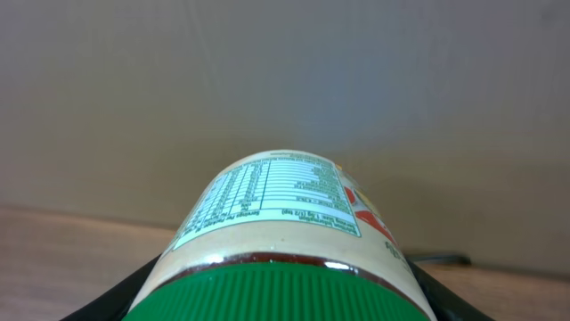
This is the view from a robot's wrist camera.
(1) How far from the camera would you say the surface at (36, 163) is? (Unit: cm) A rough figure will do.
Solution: approximately 32 cm
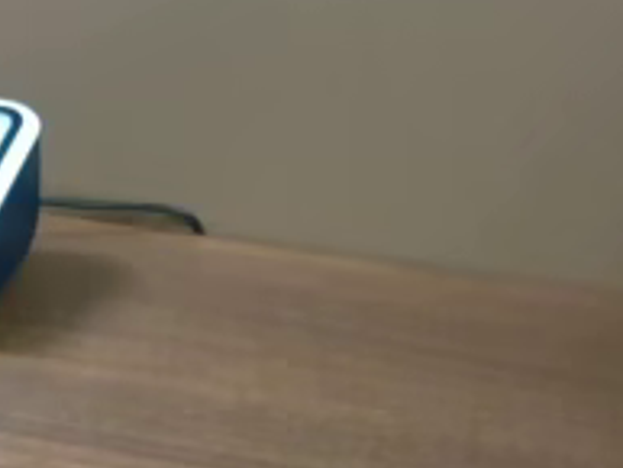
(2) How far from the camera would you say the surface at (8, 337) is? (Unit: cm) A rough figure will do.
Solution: approximately 51 cm
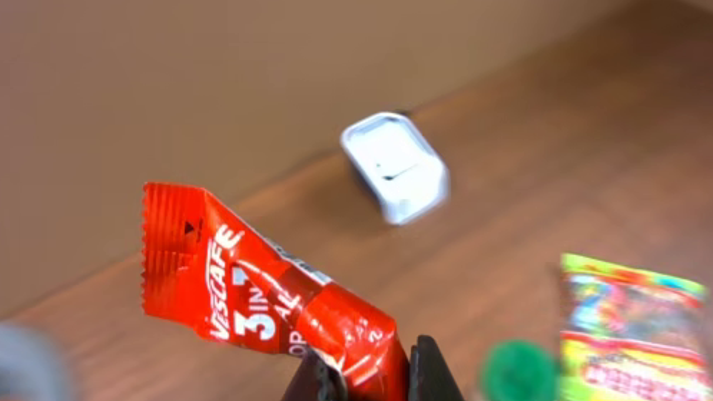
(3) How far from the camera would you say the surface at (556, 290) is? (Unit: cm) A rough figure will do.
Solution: approximately 52 cm
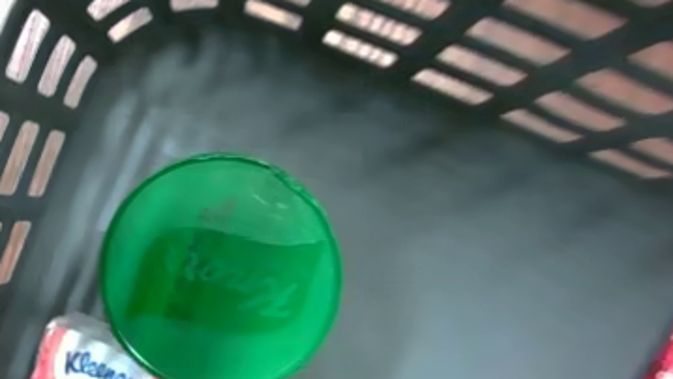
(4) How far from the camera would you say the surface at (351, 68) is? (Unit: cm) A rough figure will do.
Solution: approximately 24 cm
